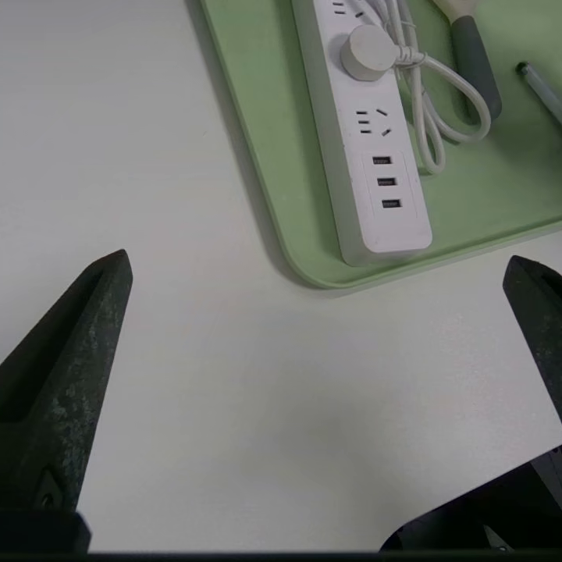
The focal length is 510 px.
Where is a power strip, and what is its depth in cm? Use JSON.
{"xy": [369, 162], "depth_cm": 30.1}
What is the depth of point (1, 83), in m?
0.278
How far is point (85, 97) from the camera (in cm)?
29.1
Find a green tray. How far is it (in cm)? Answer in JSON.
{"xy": [518, 188], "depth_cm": 37.3}
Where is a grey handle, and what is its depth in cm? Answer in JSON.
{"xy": [467, 41], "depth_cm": 37.1}
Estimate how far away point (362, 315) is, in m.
0.314
